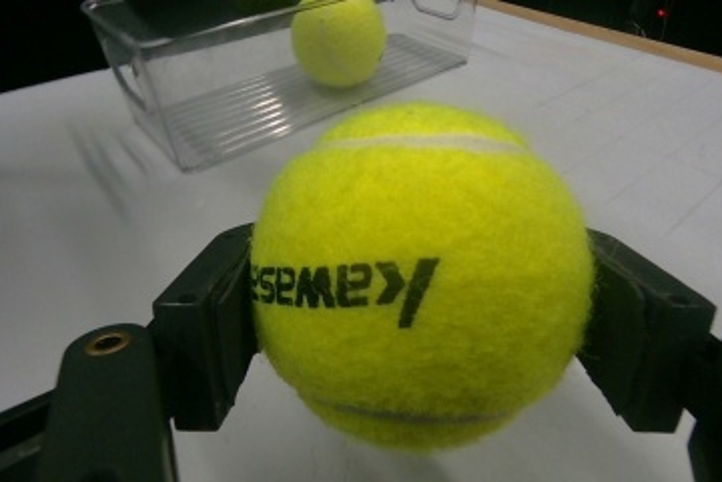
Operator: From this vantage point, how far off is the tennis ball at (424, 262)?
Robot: The depth is 5.4cm.
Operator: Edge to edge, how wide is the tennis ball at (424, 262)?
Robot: The tennis ball at (424, 262): about 5.1cm.
